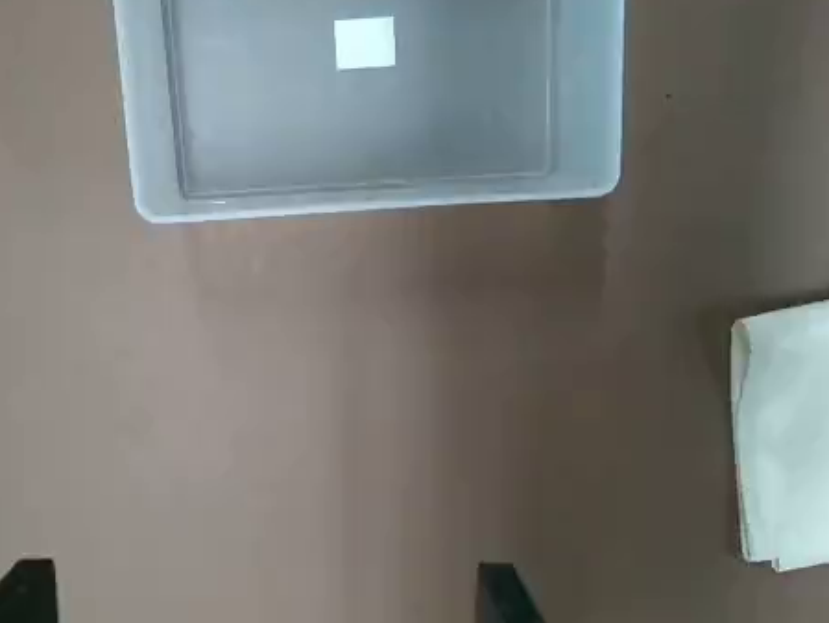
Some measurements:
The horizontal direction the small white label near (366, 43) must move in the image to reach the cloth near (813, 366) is right.
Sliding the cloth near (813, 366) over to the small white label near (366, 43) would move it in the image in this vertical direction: up.
